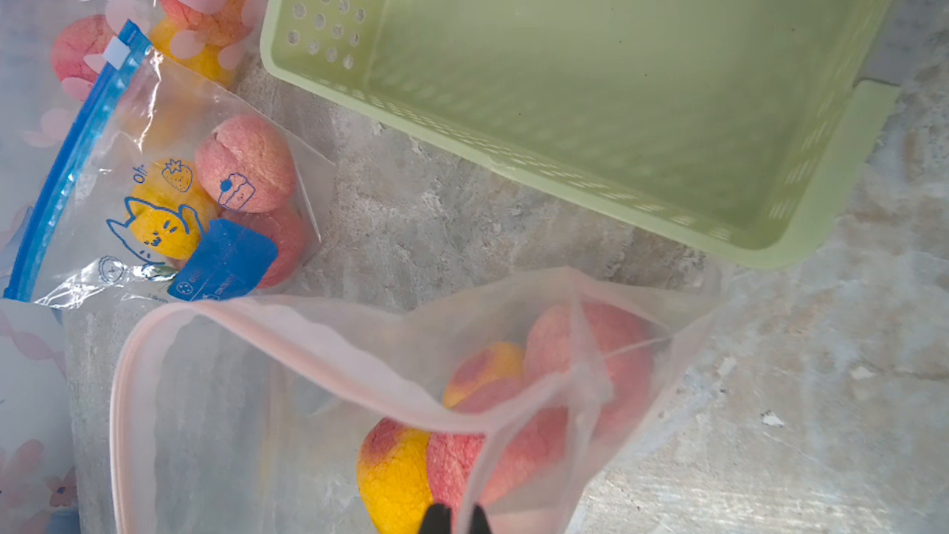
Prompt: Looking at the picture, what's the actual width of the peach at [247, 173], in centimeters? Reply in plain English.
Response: The peach at [247, 173] is approximately 5.8 cm in width.

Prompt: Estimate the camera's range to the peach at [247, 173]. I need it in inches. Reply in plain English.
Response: From the viewpoint of this photo, the peach at [247, 173] is 12.6 in away.

